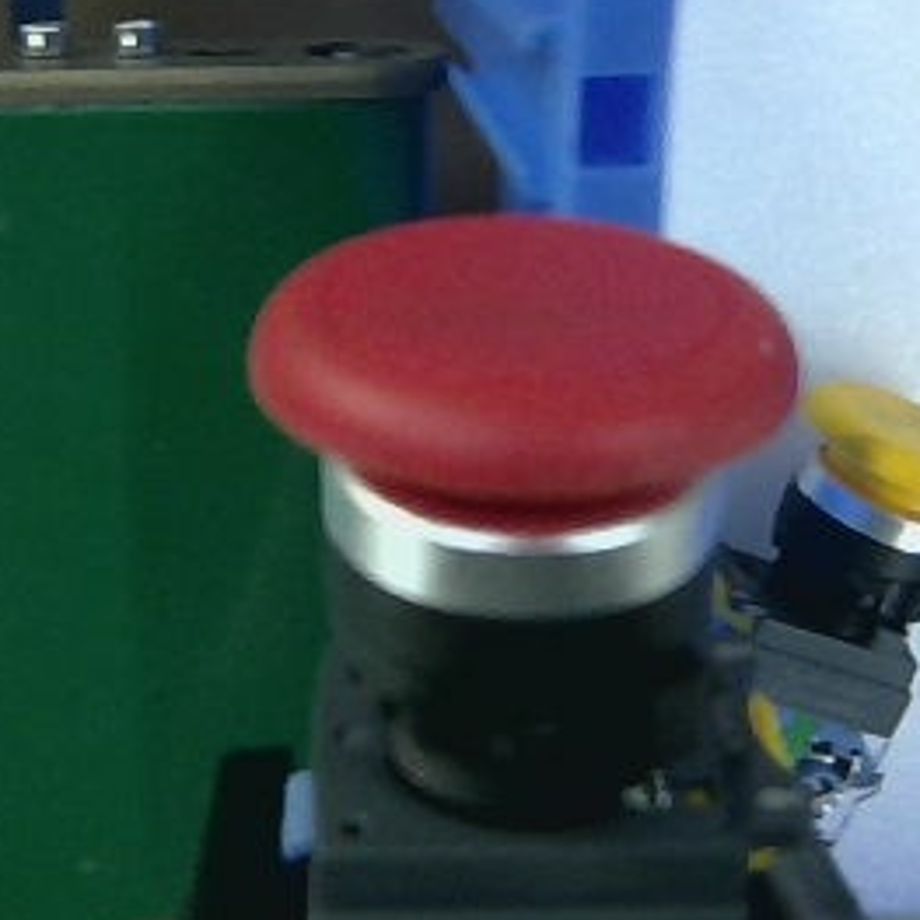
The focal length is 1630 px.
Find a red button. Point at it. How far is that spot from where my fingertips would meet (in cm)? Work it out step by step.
Where the fingertips would meet: pixel (494, 844), depth ≈ 16.0 cm
Red button: pixel (526, 372), depth ≈ 12.6 cm
Ahead = object depth - fingertip depth = 12.6 - 16.0 = -3.4 cm
Right of the fingertips ≈ 0.0 cm
Down from the fingertips ≈ -4.9 cm
Total distance = √(ahead² + right² + down²) = √((-3.4)² + 0.0² + (-4.9)²) = 6.0 cm
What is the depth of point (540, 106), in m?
0.19
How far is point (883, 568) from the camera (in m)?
0.28
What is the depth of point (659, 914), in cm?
12.1
